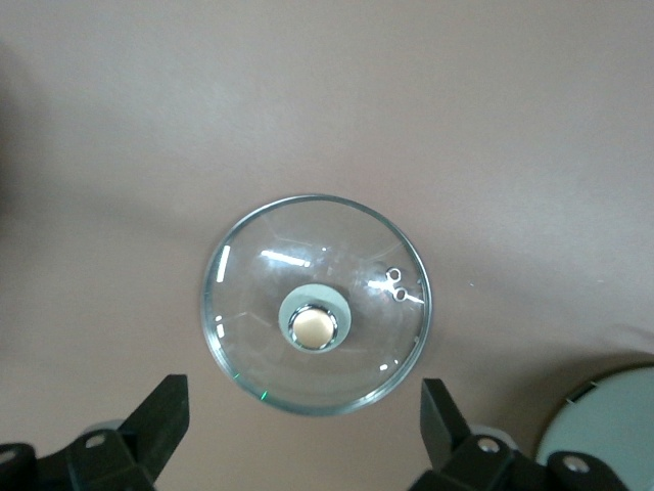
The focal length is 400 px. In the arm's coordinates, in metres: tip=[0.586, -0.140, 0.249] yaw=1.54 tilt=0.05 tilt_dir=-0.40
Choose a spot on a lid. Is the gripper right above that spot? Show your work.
Lid: at (317, 299)
Where the gripper would land: (325, 276)
Error right in the picture: about -0.006 m
Error up in the picture: about -0.012 m
Picture right, in the arm's axes = (cos(yaw), sin(yaw)) = (cos(1.54), sin(1.54)) = (0.031, 1.000)
Picture up, in the arm's axes = (-sin(yaw), cos(yaw)) = (-1.000, 0.031)
Move = error right * picture right + error up * picture up = -0.006 * (0.031, 1.000) + (-0.012) * (-1.000, 0.031) = (0.012, -0.006) m
Target = tip + move = (0.586, -0.140) + (0.012, -0.006) = (0.598, -0.146) m
Length of the move = sqrt(0.012^2 + (-0.006)^2) = 0.013 m
Lined up (within 0.02 m)? 0.013 < 0.02, so yes
